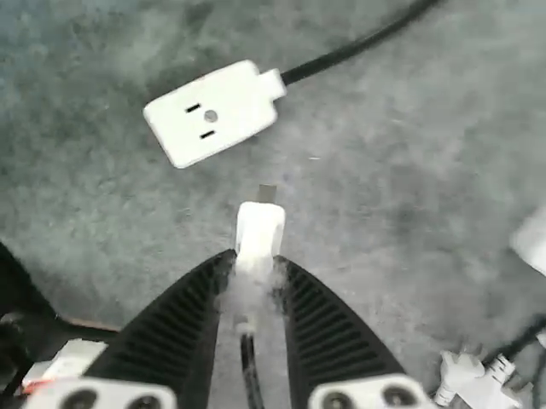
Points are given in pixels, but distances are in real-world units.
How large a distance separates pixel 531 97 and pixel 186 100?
0.149 metres

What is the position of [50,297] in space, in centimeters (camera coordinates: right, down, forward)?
(-13.6, 5.5, 22.9)

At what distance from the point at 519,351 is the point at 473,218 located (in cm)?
10.0

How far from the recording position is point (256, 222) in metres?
0.114

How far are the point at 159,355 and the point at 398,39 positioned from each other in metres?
0.148

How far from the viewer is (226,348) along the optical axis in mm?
245

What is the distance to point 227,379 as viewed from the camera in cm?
25.8

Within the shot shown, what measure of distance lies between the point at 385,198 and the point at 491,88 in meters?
0.067

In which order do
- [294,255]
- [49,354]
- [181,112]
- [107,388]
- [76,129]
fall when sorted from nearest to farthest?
[107,388]
[181,112]
[76,129]
[294,255]
[49,354]

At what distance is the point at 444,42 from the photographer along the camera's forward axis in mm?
161

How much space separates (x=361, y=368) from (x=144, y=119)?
145 mm

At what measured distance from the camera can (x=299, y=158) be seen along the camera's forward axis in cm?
18.5

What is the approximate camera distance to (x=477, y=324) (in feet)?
0.751

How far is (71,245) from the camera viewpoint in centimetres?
21.1

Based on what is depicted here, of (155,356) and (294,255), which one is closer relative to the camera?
(155,356)

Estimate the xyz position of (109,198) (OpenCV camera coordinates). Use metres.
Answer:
(-0.087, -0.004, 0.197)

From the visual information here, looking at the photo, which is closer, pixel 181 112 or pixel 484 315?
pixel 181 112

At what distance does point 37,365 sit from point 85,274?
8.7 centimetres

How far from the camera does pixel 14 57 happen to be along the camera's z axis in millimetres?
166

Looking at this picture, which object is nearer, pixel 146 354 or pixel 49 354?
pixel 146 354

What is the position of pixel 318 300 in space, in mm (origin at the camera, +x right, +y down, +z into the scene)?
(11, 26, 106)

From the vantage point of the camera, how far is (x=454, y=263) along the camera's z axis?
21.0cm

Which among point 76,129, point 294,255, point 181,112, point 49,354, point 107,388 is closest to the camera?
point 107,388
